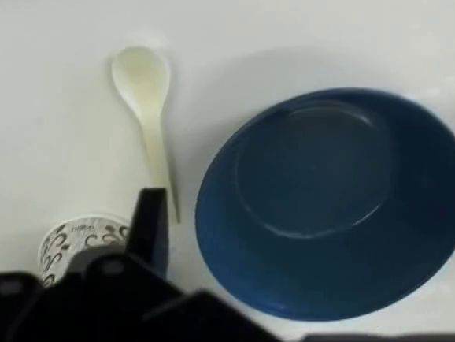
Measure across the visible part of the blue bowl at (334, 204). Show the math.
Real span ≈ 15.7 cm
Edge pixels: (306, 94), (360, 314)
Apparent span = √((360 - 306)² + (314 - 94)²) = 227 px
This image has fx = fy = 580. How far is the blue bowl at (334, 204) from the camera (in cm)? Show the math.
Depth = focal length × real span / apparent span = 580 × 15.7 / 227 = 40.1 cm
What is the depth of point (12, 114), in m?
0.387
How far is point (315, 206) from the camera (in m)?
0.432
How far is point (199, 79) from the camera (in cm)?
38.4
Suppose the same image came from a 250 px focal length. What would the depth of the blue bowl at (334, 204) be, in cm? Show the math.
Depth = focal length × real span / apparent span = 250 × 15.7 / 227 = 17.3 cm
